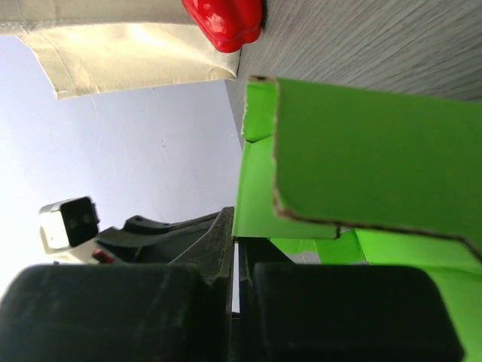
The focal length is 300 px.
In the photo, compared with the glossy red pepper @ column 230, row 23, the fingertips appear lower.
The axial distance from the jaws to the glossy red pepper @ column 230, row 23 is 17.4 centimetres.
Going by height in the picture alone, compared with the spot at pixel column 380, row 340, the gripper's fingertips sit higher.
